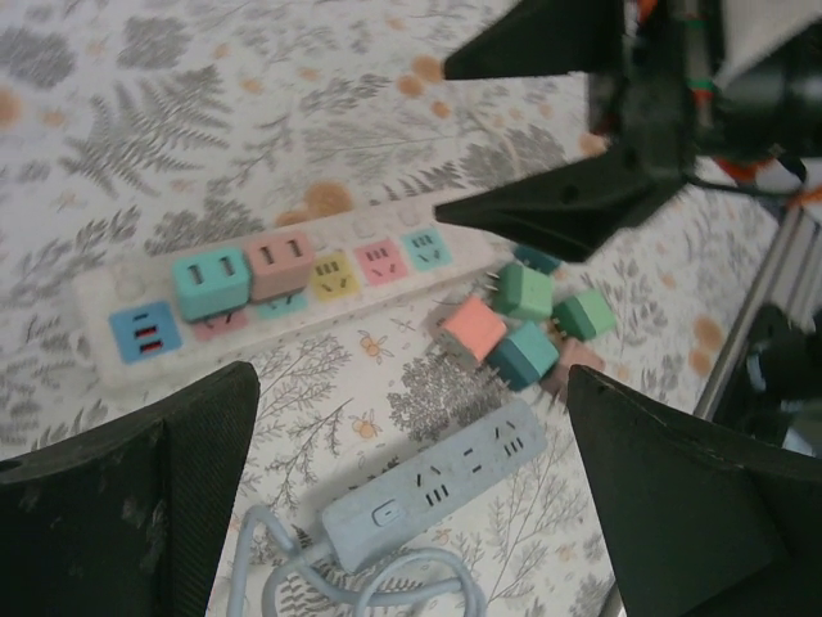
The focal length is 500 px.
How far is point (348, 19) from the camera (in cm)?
52.4
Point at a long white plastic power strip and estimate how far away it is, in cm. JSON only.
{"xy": [126, 289], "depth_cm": 31.3}
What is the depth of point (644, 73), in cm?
19.5
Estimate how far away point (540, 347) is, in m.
0.410
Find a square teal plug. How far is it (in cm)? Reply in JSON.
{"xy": [523, 296], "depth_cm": 42.4}
